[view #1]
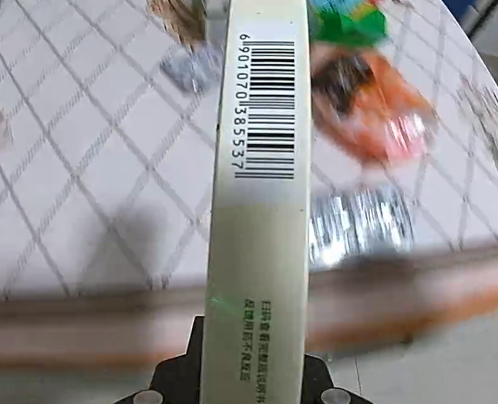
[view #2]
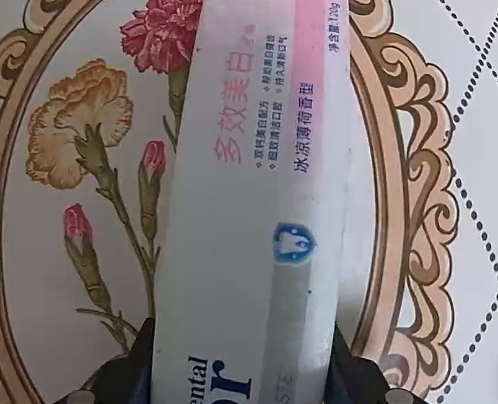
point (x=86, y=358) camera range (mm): 140
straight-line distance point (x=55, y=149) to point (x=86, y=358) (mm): 95
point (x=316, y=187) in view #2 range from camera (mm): 99
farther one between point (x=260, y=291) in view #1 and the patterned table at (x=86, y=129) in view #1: patterned table at (x=86, y=129) in view #1
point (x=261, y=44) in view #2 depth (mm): 106
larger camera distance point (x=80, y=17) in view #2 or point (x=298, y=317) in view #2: point (x=80, y=17) in view #2
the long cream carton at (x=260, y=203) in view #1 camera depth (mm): 73
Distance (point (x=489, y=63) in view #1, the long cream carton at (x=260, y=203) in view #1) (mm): 2050
